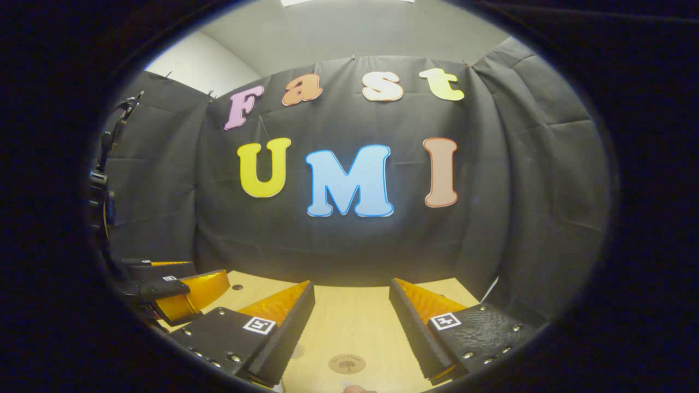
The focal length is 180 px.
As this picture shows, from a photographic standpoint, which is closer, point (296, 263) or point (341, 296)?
point (341, 296)

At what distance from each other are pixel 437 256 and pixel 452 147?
0.51 metres

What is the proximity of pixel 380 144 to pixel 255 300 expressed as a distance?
2.777 feet

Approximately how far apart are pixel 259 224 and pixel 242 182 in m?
0.25

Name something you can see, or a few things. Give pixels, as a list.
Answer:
- coaster (347, 363)

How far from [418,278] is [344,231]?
39.8cm

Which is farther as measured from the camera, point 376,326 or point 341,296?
point 341,296

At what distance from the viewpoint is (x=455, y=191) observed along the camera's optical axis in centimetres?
61.4

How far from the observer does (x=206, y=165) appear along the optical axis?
75.2cm

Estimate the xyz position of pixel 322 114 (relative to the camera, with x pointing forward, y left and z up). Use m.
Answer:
(0.653, 0.094, 0.476)

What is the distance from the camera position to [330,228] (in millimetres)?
711

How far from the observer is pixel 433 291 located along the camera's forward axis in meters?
0.60

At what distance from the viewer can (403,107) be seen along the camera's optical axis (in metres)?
0.59

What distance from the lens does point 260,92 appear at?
0.67 metres

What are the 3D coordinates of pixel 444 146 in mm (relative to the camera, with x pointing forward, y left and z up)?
(588, -396, 303)

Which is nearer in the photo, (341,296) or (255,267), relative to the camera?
(341,296)

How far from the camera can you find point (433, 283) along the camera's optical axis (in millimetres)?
662

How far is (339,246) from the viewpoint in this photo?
71.5 centimetres
